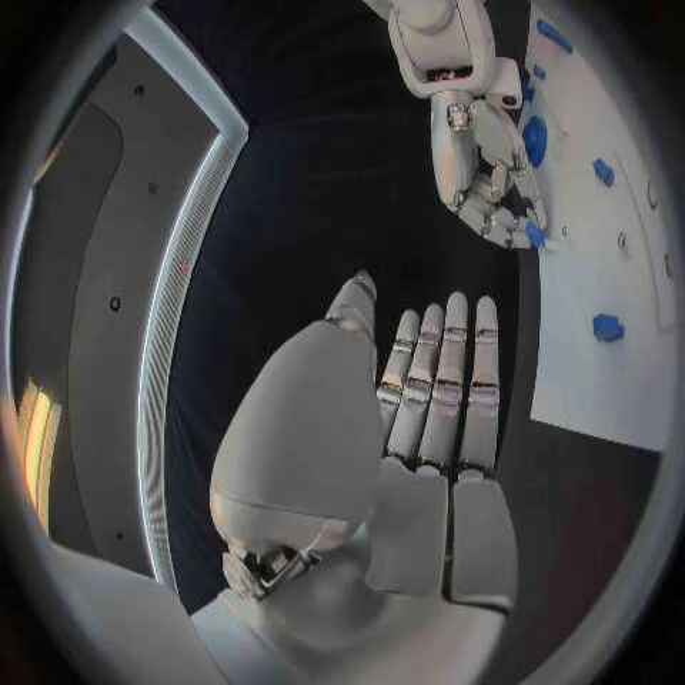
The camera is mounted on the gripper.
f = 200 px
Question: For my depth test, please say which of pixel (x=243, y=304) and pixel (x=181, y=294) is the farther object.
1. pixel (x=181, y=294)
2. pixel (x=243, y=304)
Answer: 1

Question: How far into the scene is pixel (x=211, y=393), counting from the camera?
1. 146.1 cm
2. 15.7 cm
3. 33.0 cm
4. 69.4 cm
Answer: 4

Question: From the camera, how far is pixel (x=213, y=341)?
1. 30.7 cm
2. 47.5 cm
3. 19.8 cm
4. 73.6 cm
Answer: 4

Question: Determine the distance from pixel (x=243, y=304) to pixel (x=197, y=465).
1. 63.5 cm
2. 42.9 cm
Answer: 1

